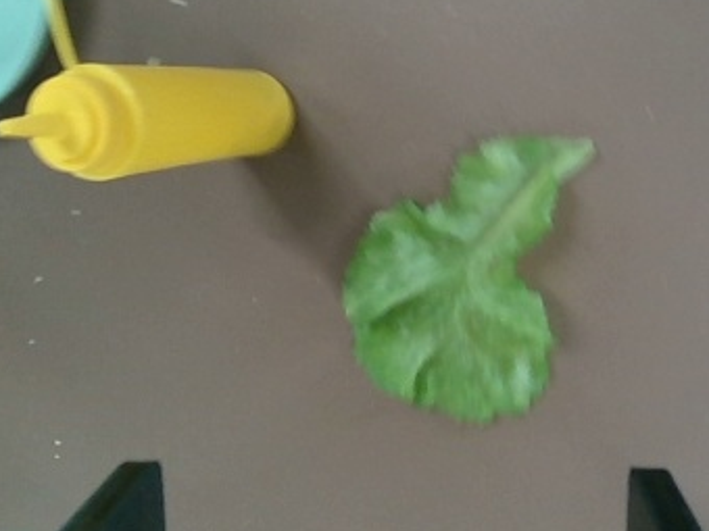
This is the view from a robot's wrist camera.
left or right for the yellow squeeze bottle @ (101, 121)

Easy: left.

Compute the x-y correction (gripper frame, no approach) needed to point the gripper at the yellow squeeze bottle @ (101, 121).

The gripper should go 0.125m left and 0.070m up.

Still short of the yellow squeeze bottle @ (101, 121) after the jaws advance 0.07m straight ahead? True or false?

True.

